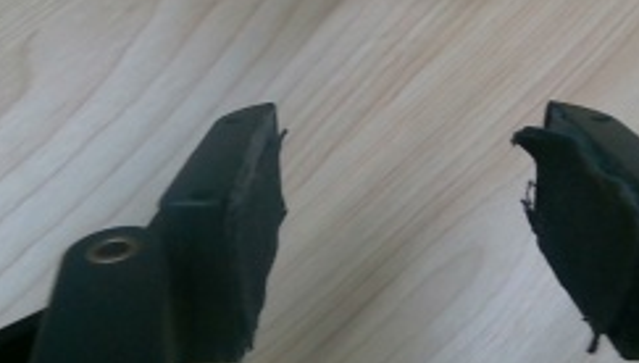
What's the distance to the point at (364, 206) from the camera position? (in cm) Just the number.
15.9
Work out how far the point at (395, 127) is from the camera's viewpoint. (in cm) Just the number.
16.4
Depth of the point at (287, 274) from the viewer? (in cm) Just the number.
15.4
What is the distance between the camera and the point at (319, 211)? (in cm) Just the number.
15.8
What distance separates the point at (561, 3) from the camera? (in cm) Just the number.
17.4
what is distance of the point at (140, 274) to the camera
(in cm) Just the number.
7.2
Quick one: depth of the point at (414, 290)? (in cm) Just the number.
15.3
